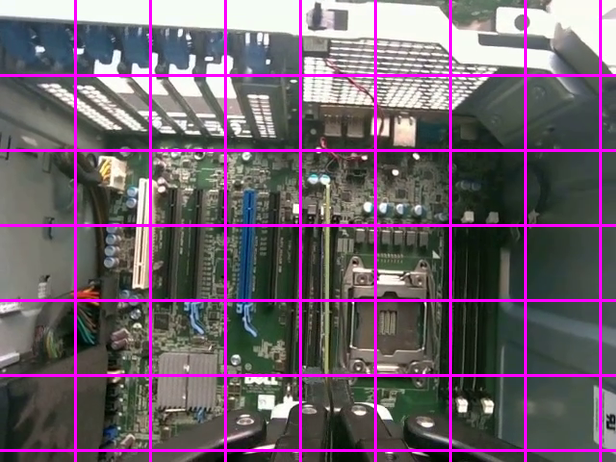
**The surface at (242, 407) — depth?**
11.9 inches

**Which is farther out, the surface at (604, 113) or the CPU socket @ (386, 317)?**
the CPU socket @ (386, 317)

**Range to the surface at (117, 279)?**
11.8 inches

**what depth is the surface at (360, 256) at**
12.2 inches

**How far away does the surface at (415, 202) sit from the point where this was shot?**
12.4 inches

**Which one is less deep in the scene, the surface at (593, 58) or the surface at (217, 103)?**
the surface at (593, 58)

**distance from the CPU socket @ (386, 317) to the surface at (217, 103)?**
8.0 inches

